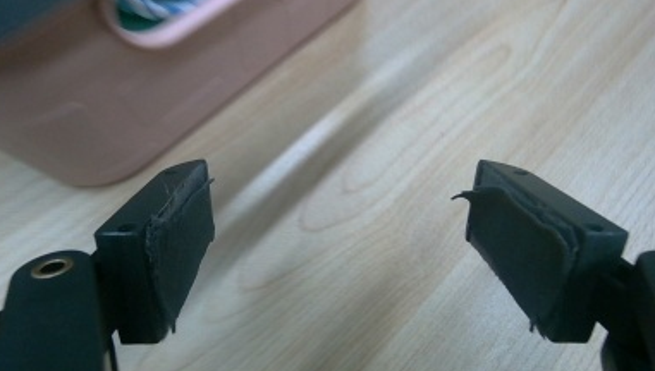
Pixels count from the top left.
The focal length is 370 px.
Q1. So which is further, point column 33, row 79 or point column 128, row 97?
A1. point column 128, row 97

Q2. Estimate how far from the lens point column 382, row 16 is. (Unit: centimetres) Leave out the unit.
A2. 17.9

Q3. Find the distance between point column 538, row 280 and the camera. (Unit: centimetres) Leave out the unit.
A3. 7.7

